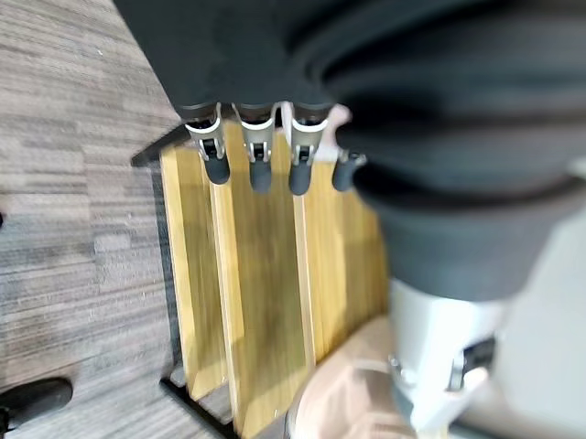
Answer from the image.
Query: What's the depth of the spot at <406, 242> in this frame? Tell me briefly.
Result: Depth: 77 mm.
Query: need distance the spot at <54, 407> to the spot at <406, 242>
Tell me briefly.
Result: Close to 698 mm.
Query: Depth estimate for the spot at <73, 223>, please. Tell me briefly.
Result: Maybe 530 mm.
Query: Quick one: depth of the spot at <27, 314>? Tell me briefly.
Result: Close to 488 mm.
